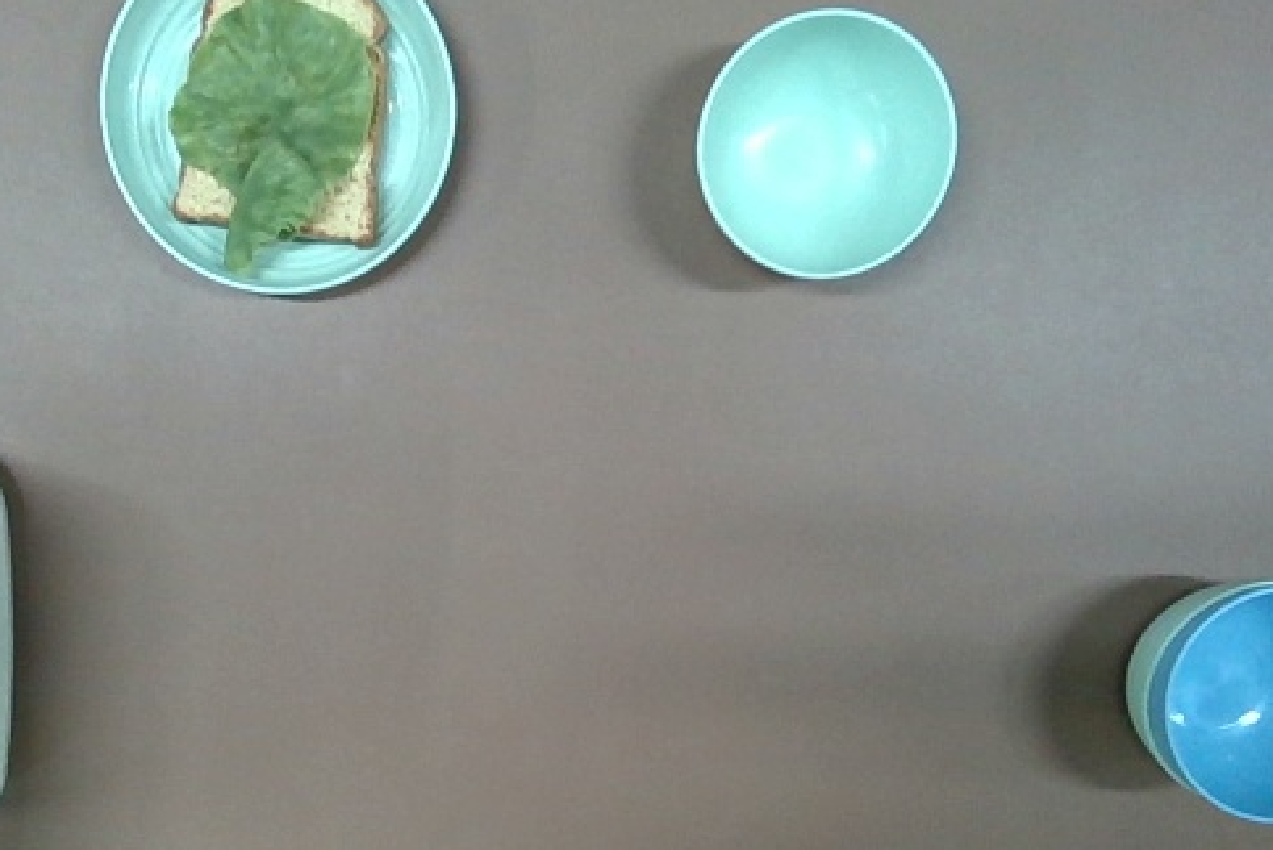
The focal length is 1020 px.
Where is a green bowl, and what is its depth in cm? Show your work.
Position in the image: (829, 130)
Edges: (827, 9), (827, 277)
Apparent span = 277 − 9 = 268 px
True span ≈ 13.5 cm
Depth = focal length × true span / apparent span = 1020 × 13.5 / 268 = 51.4 cm
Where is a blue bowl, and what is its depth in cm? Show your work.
Position in the image: (1226, 669)
Edges: (1224, 588), (1224, 809)
Apparent span = 809 − 588 = 221 px
True span ≈ 12.8 cm
Depth = focal length × true span / apparent span = 1020 × 12.8 / 221 = 59.1 cm
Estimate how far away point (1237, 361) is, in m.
0.594
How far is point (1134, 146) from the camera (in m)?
0.574
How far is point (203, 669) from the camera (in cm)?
64.8
